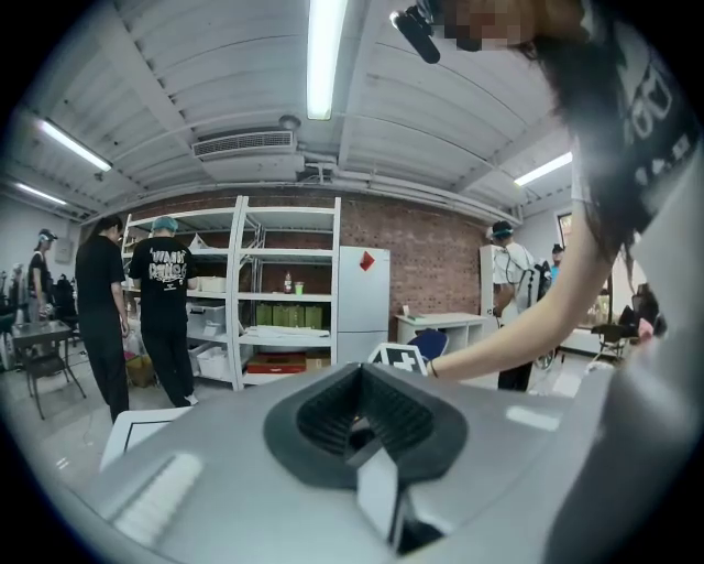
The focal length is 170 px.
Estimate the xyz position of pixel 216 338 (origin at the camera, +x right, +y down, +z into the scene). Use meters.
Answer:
(-1.316, 0.546, 1.260)

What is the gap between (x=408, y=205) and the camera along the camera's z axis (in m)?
2.462

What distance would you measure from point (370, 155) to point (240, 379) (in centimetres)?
308.7

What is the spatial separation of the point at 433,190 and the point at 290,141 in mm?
1952

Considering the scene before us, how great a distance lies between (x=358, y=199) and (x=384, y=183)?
467 mm

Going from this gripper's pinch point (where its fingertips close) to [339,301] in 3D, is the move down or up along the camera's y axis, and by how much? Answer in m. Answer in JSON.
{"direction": "down", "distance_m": 0.139}

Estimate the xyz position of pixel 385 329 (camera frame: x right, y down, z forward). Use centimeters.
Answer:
(32.1, 50.6, 167.2)

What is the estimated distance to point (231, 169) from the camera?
161.0cm

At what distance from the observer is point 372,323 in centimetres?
164.3

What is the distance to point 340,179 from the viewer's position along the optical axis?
198.5 centimetres

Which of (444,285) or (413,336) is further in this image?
(444,285)

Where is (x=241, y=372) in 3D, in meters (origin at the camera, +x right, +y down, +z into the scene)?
(-1.130, 0.915, 1.344)

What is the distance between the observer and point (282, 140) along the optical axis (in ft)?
4.605

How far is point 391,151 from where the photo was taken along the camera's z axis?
1844mm

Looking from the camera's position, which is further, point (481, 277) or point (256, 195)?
point (481, 277)

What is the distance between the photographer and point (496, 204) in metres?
2.660

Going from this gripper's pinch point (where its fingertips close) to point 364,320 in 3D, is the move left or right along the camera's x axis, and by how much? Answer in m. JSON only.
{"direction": "right", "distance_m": 0.091}

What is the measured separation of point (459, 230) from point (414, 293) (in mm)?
1481

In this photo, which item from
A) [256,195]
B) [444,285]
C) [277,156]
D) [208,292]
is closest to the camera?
[208,292]

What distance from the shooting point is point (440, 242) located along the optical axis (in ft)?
8.383

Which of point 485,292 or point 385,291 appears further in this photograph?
point 485,292

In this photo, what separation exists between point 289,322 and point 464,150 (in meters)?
2.931

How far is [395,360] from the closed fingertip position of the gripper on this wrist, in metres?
0.137

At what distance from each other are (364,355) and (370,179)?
6.903 ft

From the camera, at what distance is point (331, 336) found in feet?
4.964

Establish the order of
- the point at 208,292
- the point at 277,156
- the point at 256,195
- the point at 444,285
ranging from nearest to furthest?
the point at 208,292
the point at 277,156
the point at 256,195
the point at 444,285

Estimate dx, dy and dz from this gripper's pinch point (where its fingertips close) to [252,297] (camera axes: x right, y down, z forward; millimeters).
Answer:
(-991, 106, 1334)
